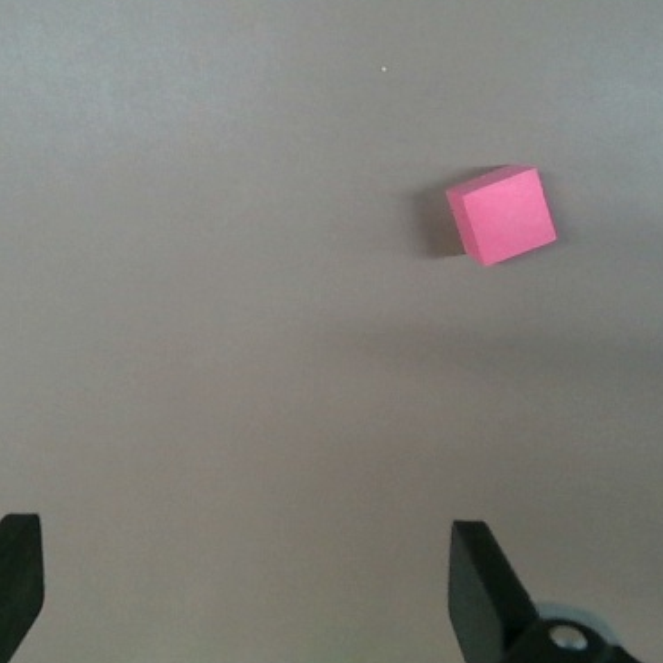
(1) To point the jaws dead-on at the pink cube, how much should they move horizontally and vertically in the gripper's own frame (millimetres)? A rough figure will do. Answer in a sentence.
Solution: I'd say 172 mm right and 94 mm up.
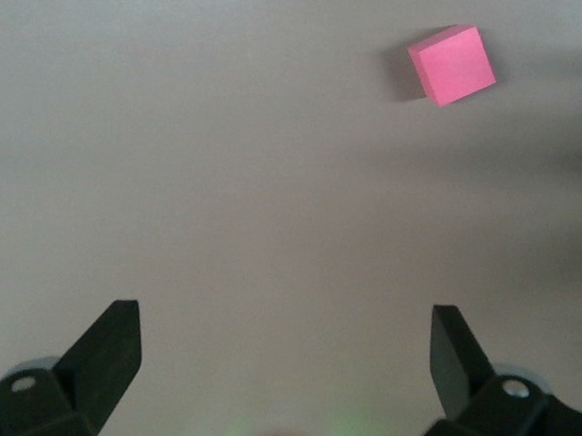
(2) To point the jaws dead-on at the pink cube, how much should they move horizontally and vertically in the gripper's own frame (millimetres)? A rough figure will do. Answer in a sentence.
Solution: I'd say 138 mm right and 114 mm up.
